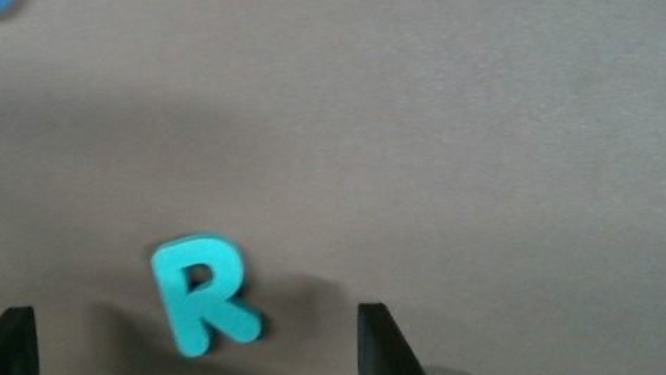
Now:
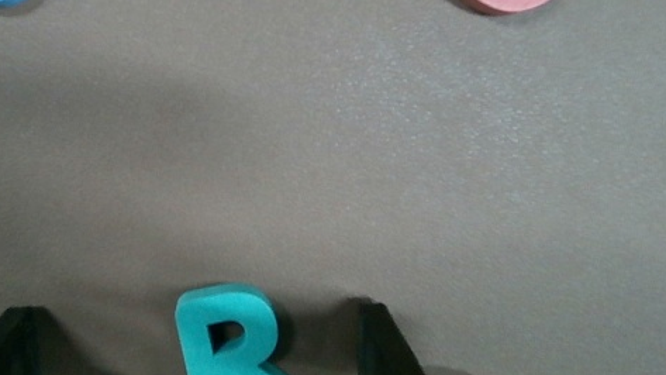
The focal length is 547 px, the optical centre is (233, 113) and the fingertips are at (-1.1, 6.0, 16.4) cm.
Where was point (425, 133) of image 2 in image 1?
[359, 88]
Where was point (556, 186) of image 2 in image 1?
[480, 125]
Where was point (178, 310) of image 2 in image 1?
[154, 258]
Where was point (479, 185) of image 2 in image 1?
[410, 130]
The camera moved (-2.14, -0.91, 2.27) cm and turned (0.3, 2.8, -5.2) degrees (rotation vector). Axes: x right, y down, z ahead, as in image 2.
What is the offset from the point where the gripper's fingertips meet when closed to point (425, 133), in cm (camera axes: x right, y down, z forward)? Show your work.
Same point in image 1: (359, 88)
Lens distortion: small
With the camera's turn undone = (359, 88) rotated by (-0.3, -2.8, 5.2) degrees = (333, 101)
Parallax in x = 333 - 425 = -92 px
Pixels from centre = 333 - 233 = 100 px
Depth = (focal length * move right - pixels from centre * move ahead) / parallax = (547 * (-2.14) - 100 * 2.27) / (-92) = (-1170.58 - 227) / (-92) = -1397.58 / (-92) = 15.2 cm
Right of the camera = (x - centre x) * depth / focal length = (425 - 233) * 15.2 / 547 = 5.3 cm
Down from the camera = (y - centre y) * depth / focal length = (133 - 113) * 15.2 / 547 = 0.6 cm
Offset = (right, down, depth) - fingertips = (5.3, 0.6, 15.2) - (-1.1, 6.0, 16.4) = (6.4, -5.4, -1.2) cm
Is that point where the fingertips would close? no
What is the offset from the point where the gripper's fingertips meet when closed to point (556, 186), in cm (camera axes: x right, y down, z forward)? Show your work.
Same point in image 1: (480, 125)
Lens distortion: small
With the camera's turn undone = (480, 125) rotated by (-0.3, -2.8, 5.2) degrees = (446, 148)
Parallax in x = 446 - 556 = -110 px
Pixels from centre = 446 - 233 = 213 px
Depth = (focal length * move right - pixels from centre * move ahead) / parallax = (547 * (-2.14) - 213 * 2.27) / (-110) = (-1170.58 - 483.51) / (-110) = -1654.09 / (-110) = 15.0 cm
Right of the camera = (x - centre x) * depth / focal length = (556 - 233) * 15.0 / 547 = 8.9 cm
Down from the camera = (y - centre y) * depth / focal length = (186 - 113) * 15.0 / 547 = 2.0 cm
Offset = (right, down, depth) - fingertips = (8.9, 2.0, 15.0) - (-1.1, 6.0, 16.4) = (10.0, -4.0, -1.4) cm
Is that point where the fingertips would close? no
